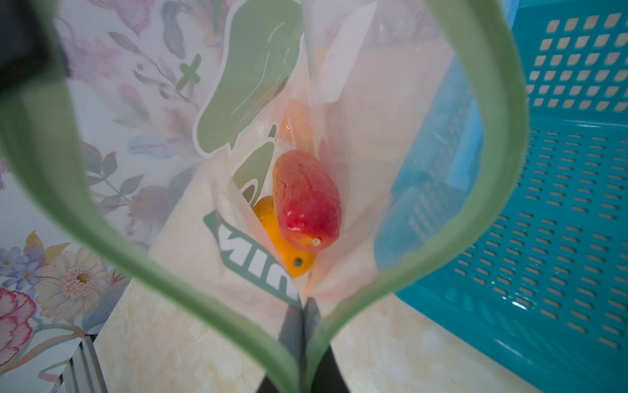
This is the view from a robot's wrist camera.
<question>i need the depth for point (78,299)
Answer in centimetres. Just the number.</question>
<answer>44.8</answer>
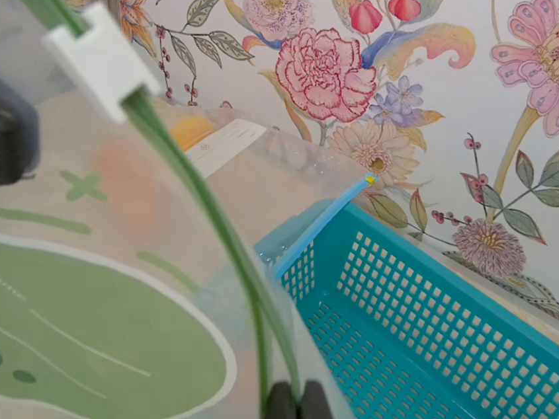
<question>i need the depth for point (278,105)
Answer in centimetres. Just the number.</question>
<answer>66.6</answer>
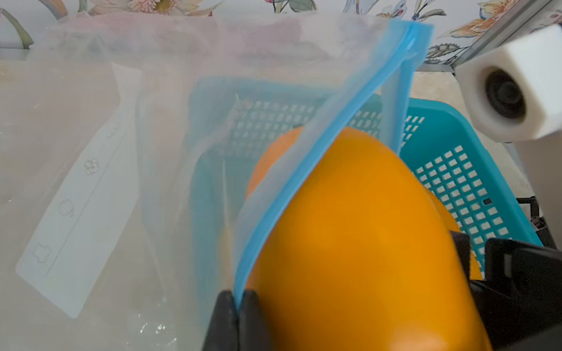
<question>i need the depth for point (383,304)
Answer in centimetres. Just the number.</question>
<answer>8.8</answer>
